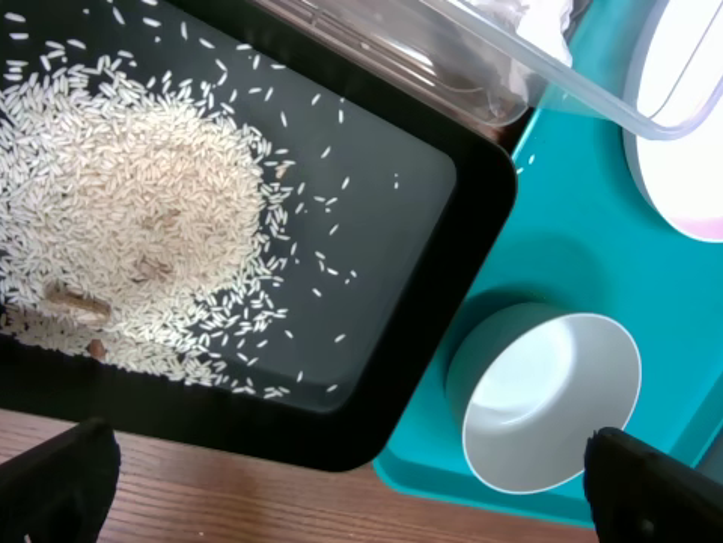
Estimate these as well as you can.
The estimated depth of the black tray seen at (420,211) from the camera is 26.9 centimetres.
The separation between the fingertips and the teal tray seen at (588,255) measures 27.0 centimetres.
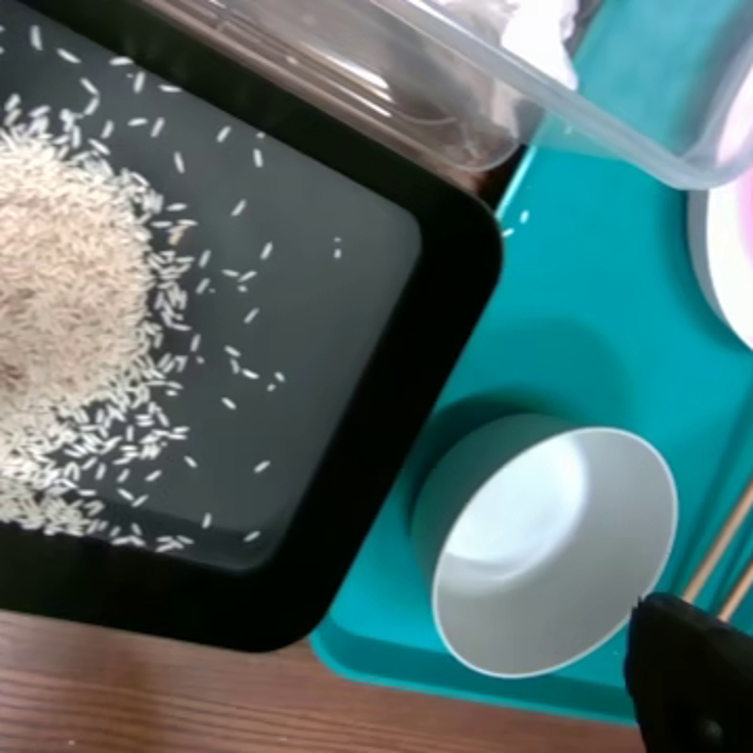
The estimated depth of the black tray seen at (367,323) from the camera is 27.5 centimetres.
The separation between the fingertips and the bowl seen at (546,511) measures 27.0 centimetres.
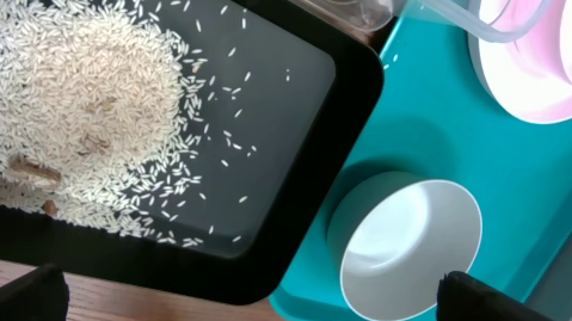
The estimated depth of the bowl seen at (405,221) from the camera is 32.6 centimetres.
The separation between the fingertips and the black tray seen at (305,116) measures 18.9 centimetres.
